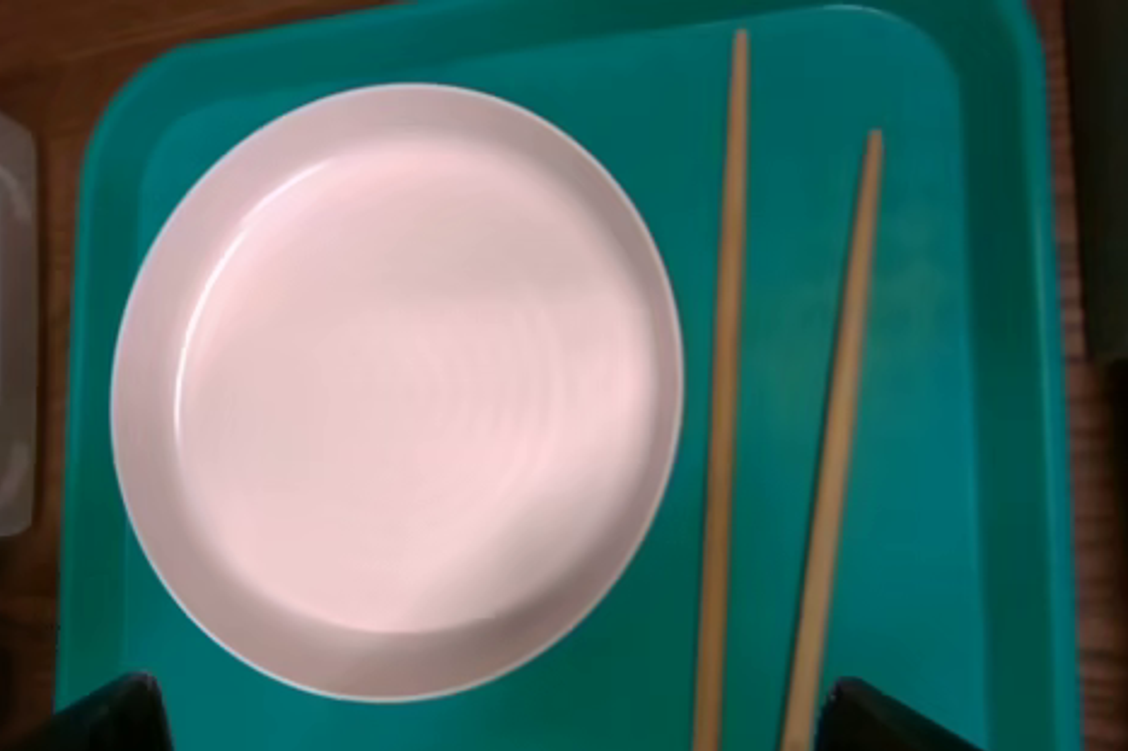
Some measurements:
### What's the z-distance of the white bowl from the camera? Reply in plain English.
The depth is 26 cm.

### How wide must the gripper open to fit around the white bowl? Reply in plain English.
About 18 cm across.

